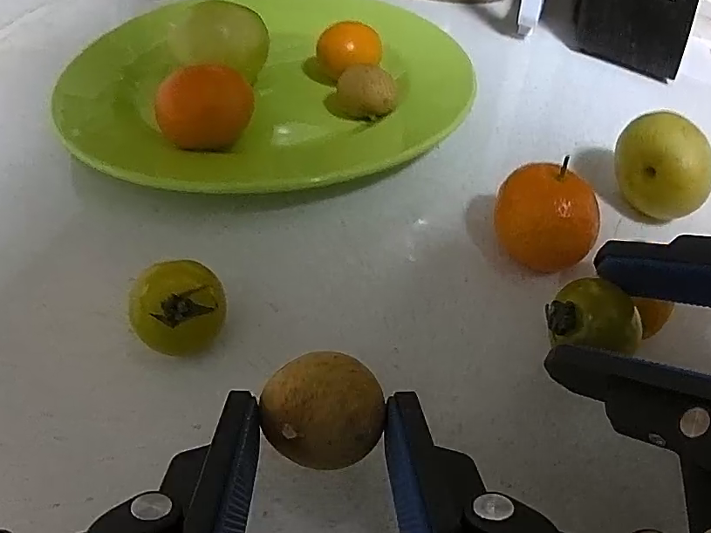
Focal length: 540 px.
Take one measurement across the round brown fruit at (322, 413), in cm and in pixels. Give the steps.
Physical span ~ 2.7 cm
Edges: (322, 351), (322, 468)
Span in pixels = 468 - 351 = 117 px
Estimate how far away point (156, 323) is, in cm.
14.8
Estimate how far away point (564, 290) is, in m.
0.139
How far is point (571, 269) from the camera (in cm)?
19.1
